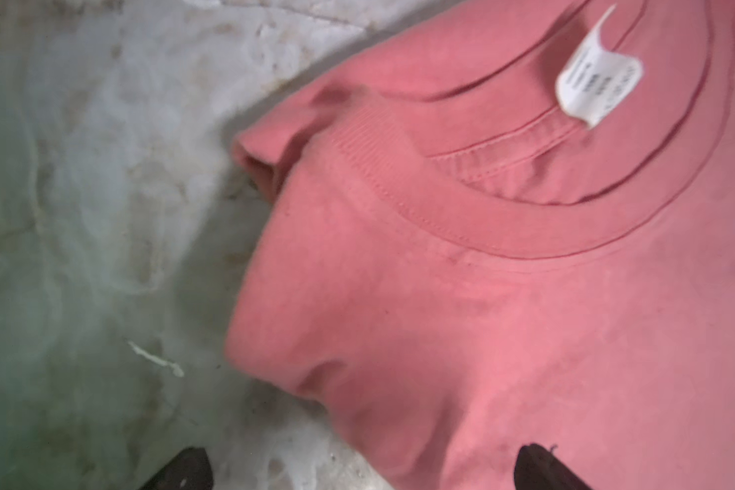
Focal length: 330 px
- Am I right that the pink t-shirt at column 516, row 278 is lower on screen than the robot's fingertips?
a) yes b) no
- b) no
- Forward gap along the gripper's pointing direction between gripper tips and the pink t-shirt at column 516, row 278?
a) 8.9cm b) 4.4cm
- b) 4.4cm
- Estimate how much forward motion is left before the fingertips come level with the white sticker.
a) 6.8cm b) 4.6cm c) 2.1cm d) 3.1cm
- a) 6.8cm
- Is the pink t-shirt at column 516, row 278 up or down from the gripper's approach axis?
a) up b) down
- a) up
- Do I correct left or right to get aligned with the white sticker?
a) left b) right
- b) right
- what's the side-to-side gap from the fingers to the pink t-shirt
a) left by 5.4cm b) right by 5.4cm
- b) right by 5.4cm
